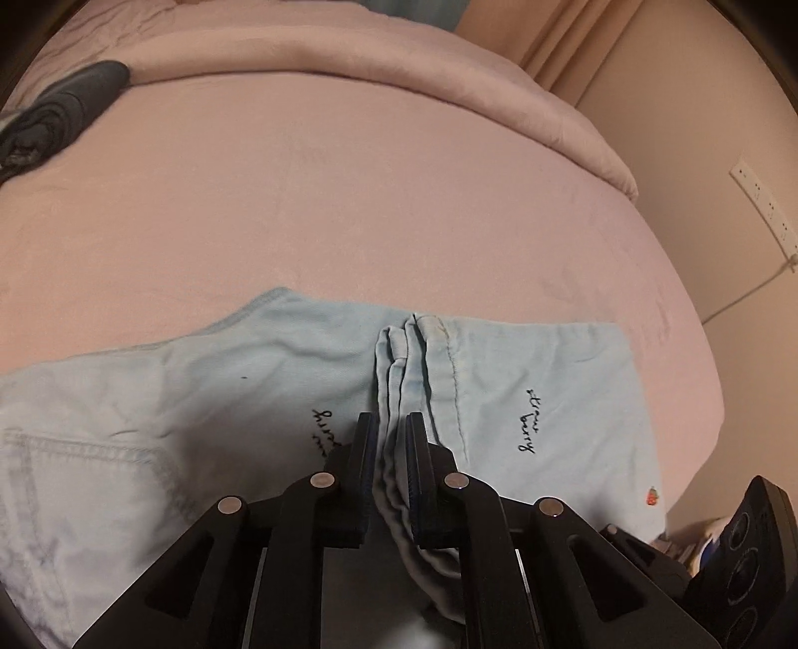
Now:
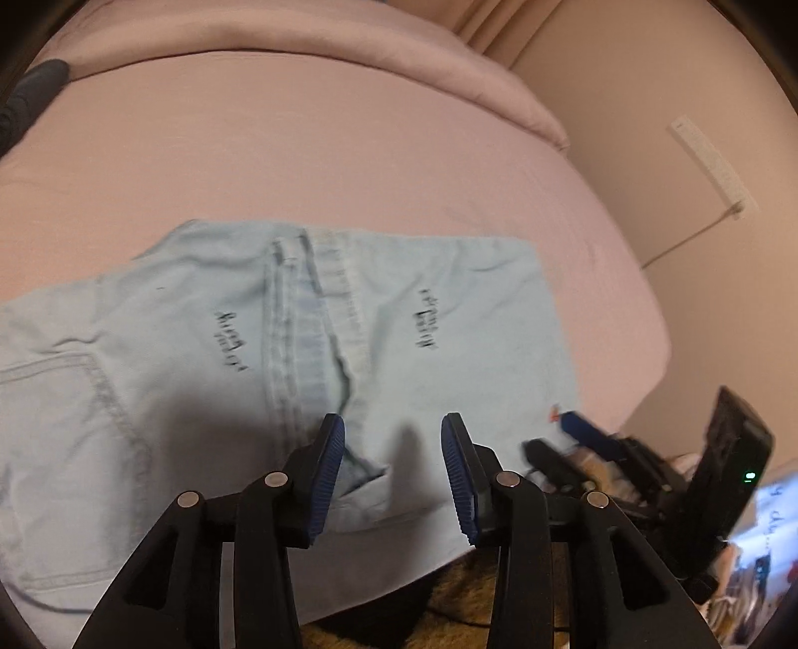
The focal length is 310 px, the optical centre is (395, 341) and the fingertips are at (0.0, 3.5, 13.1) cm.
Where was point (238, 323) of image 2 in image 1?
[334, 422]
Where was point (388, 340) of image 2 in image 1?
[492, 449]
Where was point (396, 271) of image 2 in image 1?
[503, 367]
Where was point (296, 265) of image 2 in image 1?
[408, 365]
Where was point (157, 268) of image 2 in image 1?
[238, 350]
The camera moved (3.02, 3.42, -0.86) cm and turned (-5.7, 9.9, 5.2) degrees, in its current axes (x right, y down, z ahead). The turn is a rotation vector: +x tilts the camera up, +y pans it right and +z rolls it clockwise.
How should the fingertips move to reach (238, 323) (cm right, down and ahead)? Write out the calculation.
In image 1: (334, 422)
Lens distortion: small
Corrected for the turn = (334, 422) rotated by (5.7, -9.9, -5.2) degrees = (284, 401)
Parallax in y = 401 − 323 = 78 px
Pixels from centre = 401 − 341 = 60 px
Depth = (focal length × move down − pixels from centre × move ahead) / parallax = (310 × 3.42 − 60 × (-0.86)) / 78 = (1060.2 − (-51.6)) / 78 = 1111.8 / 78 = 14.3 cm
Right of the camera ≈ -8.0 cm
Down from the camera ≈ -0.9 cm
Offset = (right, down, depth) − fingertips = (-8.0, -0.9, 14.3) − (0.0, 3.5, 13.1) = (-8.0, -4.4, 1.2) cm
Between the fingers? no
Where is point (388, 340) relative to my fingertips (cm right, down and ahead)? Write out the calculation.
In image 1: (492, 449)
Lens distortion: too large to triangulate
Depth ≈ 16.2 cm
Right of the camera = (x − centre x) × depth / focal length = (388 − 395) × 16.2 / 310 = -0.4 cm
Down from the camera = (y − centre y) × depth / focal length = (340 − 341) × 16.2 / 310 = -0.1 cm
Offset = (right, down, depth) − fingertips = (-0.4, -0.1, 16.2) − (0.0, 3.5, 13.1) = (-0.4, -3.6, 3.1) cm
Between the fingers? no
